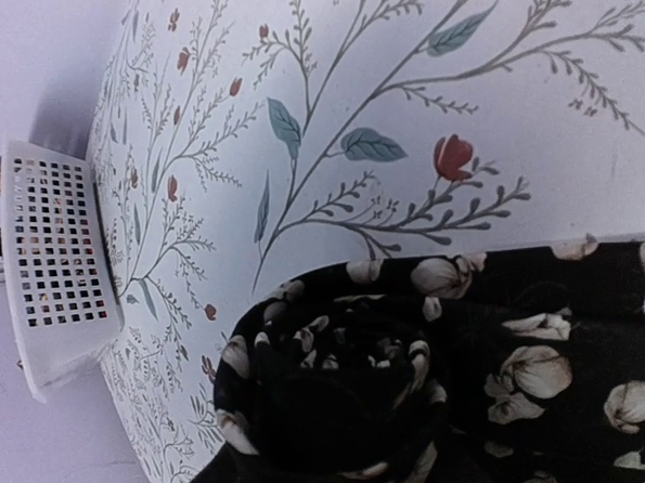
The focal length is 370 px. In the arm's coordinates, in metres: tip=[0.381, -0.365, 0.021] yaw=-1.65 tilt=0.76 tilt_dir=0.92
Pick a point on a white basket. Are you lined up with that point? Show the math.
White basket: pixel (63, 305)
Going straight down, the gripper lands at: (384, 380)
Offset right in the image ≈ -0.280 m
Offset up in the image ≈ -0.029 m (as if seen from straight overhead; perspective puts the point's pixel above the landing spot)
Image right, in the arm's axes = (cos(yaw), sin(yaw)) = (cos(-1.65), sin(-1.65)) = (-0.079, -0.997)
Image up, in the arm's axes = (-sin(yaw), cos(yaw)) = (0.997, -0.079)
Move = offset right * image right + offset up * image up = -0.280 * (-0.079, -0.997) + (-0.029) * (0.997, -0.079) = (-0.007, 0.281) m
Target = tip + move = (0.381, -0.365) + (-0.007, 0.281) = (0.374, -0.084) m
Distance to move = sqrt((-0.007)^2 + 0.281^2) = 0.281 m
Lined up (within 0.02 m)? 0.281 >= 0.02, so no
